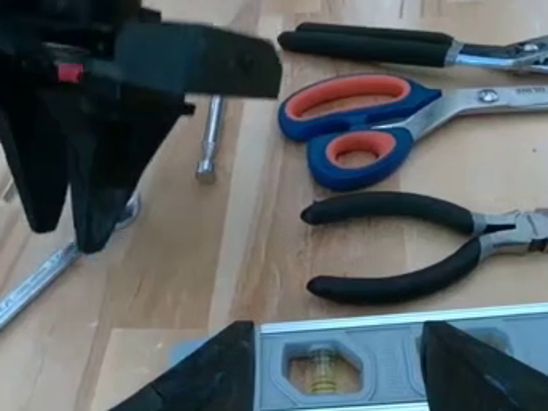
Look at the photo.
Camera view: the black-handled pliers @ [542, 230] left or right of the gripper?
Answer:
right
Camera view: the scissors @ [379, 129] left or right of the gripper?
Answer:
right
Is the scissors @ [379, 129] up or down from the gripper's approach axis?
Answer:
up
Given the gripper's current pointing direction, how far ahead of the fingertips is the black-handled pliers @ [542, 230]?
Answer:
11.7 cm
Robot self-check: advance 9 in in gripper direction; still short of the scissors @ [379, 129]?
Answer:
no
